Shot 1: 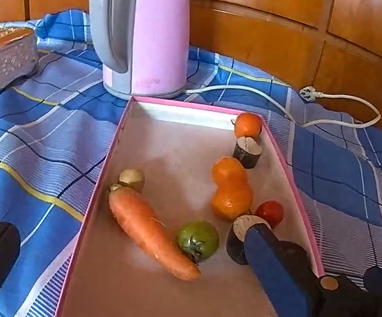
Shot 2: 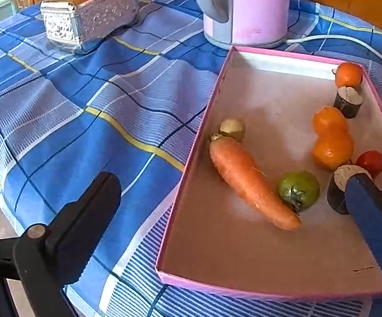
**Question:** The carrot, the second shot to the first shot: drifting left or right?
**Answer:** Left

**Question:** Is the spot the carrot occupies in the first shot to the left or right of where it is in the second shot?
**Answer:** Left

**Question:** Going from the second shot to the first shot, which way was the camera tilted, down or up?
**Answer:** Up

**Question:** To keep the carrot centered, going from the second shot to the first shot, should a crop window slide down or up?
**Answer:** Down

